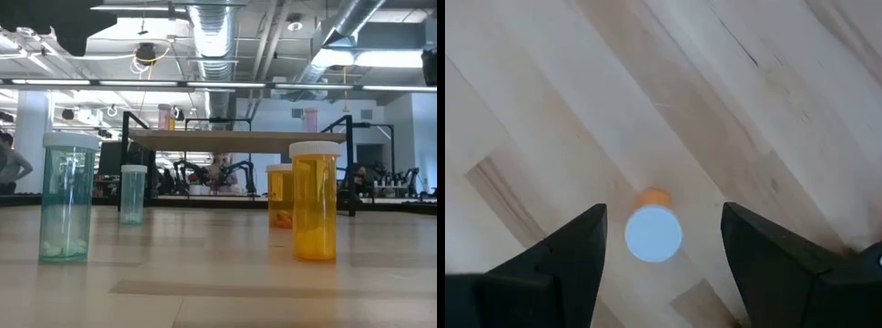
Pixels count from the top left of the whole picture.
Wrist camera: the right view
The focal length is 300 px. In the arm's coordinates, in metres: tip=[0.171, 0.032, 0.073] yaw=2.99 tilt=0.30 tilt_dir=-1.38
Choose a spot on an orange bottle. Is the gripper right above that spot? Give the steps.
Orange bottle: pixel (652, 228)
Going straight down, the gripper lands at: (667, 203)
Offset right in the image: about -0.006 m
Offset up in the image: about -0.012 m
Image right, in the arm's axes = (cos(yaw), sin(yaw)) = (cos(2.99), sin(2.99)) = (-0.989, 0.151)
Image up, in the arm's axes = (-sin(yaw), cos(yaw)) = (-0.151, -0.989)
Move = offset right * image right + offset up * image up = -0.006 * (-0.989, 0.151) + (-0.012) * (-0.151, -0.989) = (0.008, 0.011) m
Target = tip + move = (0.171, 0.032) + (0.008, 0.011) = (0.179, 0.043) m
Length of the move = sqrt(0.008^2 + 0.011^2) = 0.014 m
Lined up (within 0.02 m)? 0.014 < 0.02, so yes
